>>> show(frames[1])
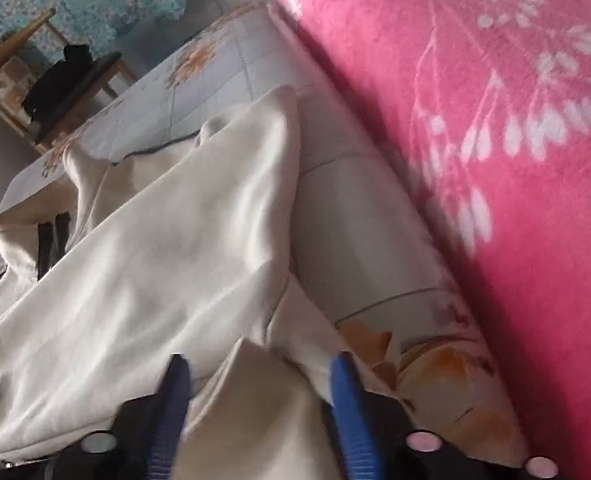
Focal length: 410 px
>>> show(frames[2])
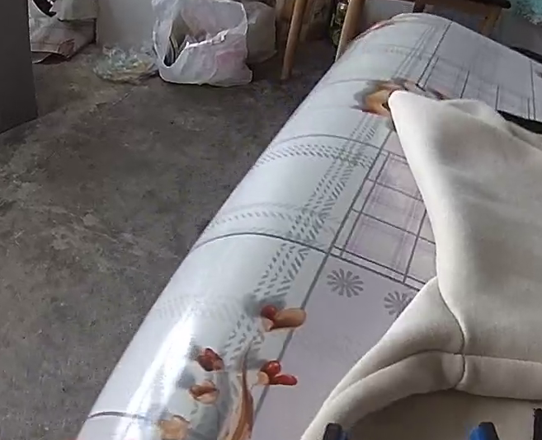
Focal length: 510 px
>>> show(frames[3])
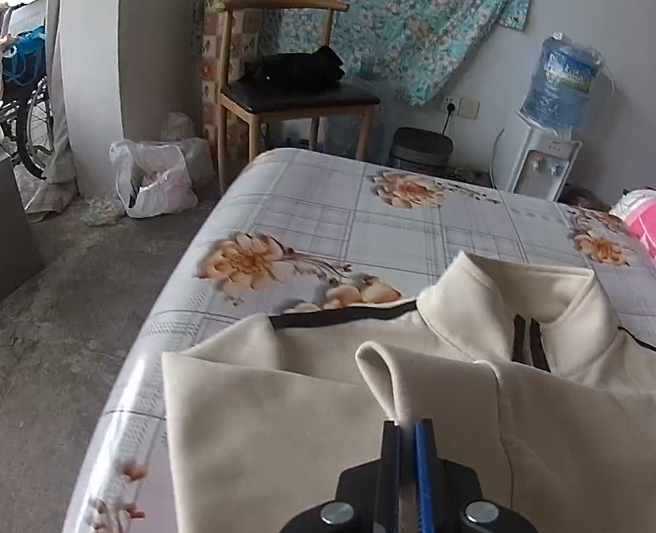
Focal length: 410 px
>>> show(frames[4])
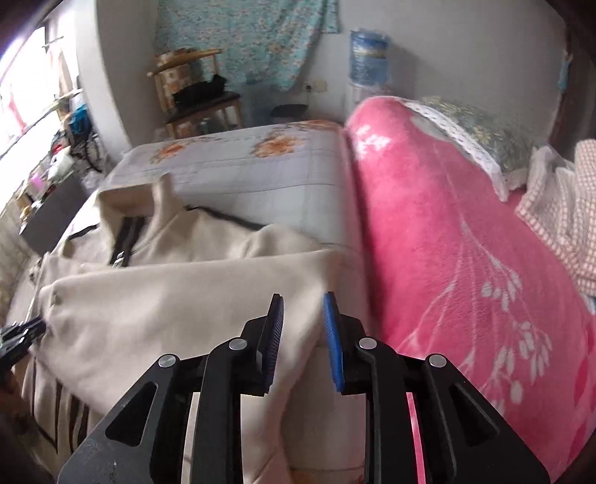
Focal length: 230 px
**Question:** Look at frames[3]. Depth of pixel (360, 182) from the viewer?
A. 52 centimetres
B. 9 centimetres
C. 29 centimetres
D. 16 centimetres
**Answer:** A. 52 centimetres

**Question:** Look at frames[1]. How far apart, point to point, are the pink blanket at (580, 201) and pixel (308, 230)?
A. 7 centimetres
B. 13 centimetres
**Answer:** B. 13 centimetres

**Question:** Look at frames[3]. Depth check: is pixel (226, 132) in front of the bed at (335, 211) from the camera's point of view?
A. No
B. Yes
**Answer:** A. No

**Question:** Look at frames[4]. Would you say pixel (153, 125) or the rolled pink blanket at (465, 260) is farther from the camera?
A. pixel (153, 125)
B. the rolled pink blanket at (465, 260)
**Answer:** A. pixel (153, 125)

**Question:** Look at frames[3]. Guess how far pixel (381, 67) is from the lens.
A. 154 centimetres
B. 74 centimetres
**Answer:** A. 154 centimetres

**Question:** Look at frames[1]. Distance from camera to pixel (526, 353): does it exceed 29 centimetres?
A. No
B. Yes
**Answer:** A. No

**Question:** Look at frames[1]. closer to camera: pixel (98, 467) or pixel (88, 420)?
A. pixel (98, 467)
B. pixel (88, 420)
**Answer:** A. pixel (98, 467)

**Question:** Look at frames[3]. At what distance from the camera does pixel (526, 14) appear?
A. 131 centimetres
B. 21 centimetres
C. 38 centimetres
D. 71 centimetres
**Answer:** A. 131 centimetres

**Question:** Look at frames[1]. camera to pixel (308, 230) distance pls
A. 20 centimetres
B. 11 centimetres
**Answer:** A. 20 centimetres

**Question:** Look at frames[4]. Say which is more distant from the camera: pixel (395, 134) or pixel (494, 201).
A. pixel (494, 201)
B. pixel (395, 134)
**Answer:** B. pixel (395, 134)

